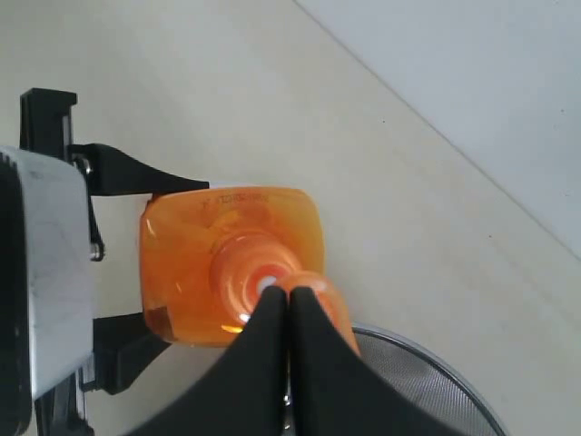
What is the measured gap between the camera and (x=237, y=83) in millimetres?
524

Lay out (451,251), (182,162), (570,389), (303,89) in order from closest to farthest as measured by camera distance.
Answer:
(570,389), (451,251), (182,162), (303,89)

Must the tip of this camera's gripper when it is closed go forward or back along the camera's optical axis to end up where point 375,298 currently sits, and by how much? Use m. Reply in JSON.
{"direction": "forward", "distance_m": 0.257}

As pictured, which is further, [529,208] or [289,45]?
[289,45]

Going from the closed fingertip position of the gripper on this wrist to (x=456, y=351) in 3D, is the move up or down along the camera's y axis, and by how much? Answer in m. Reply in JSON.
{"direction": "down", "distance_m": 0.088}

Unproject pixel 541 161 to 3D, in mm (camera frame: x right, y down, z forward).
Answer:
(228, -34, 408)

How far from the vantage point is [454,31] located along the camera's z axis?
42.4 cm

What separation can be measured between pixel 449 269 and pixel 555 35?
20.1 cm

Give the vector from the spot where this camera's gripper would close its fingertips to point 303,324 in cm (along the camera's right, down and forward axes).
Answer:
(0.4, -0.5, -2.6)

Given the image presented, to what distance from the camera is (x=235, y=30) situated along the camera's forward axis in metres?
0.581

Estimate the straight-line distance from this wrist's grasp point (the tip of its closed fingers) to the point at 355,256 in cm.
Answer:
28.6

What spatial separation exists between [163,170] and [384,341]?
27.8 cm

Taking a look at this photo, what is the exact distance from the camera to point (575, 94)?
0.347 m

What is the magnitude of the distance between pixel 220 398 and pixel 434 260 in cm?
35.9

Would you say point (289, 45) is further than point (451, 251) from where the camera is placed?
Yes

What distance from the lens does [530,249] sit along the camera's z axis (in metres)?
0.406

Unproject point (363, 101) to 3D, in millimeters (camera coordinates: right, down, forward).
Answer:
(85, -111, 511)

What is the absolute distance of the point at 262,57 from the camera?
551mm

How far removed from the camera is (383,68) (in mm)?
536

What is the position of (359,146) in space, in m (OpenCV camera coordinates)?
(0.074, -0.055, 0.472)

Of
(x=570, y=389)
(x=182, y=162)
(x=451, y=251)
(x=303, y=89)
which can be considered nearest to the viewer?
(x=570, y=389)

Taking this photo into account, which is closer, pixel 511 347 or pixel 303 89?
pixel 511 347

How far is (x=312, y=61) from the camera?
54.8cm

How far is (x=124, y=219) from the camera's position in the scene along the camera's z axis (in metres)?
0.419

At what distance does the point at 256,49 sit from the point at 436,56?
21.9 cm

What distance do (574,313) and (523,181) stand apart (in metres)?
0.130

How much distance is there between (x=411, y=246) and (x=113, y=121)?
337 millimetres
